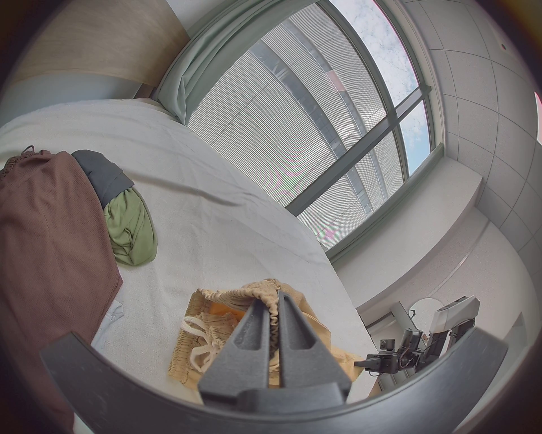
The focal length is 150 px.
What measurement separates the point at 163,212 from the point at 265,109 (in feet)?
3.49

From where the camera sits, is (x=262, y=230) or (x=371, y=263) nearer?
(x=262, y=230)

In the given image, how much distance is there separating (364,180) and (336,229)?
727 mm

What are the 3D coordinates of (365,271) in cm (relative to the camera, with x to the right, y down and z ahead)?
(125.6, 70.9, 165.7)

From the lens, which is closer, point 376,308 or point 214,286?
point 214,286

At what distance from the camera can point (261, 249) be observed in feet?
1.77

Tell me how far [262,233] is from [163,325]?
0.51m

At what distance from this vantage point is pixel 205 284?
26.8 cm

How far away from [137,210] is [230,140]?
1.01 metres

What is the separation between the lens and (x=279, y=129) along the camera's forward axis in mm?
1079

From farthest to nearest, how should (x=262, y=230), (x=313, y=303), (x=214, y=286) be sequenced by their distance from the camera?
1. (x=262, y=230)
2. (x=313, y=303)
3. (x=214, y=286)

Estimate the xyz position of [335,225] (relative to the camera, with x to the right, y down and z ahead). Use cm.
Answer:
(84.4, 10.4, 179.4)

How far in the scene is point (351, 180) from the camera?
4.773 feet

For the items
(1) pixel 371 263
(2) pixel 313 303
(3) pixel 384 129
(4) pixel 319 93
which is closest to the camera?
(2) pixel 313 303

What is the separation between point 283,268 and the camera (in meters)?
0.57

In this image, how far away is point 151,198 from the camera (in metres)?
0.29

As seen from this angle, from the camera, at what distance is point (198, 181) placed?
505mm

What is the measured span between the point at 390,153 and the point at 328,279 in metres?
1.66

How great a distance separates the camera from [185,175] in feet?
1.50

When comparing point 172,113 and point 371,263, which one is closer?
point 172,113

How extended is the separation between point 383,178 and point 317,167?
0.98m

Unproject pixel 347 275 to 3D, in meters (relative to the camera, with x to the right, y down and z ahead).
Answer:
(1.062, 0.796, 1.789)

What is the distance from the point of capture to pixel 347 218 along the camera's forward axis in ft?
5.84
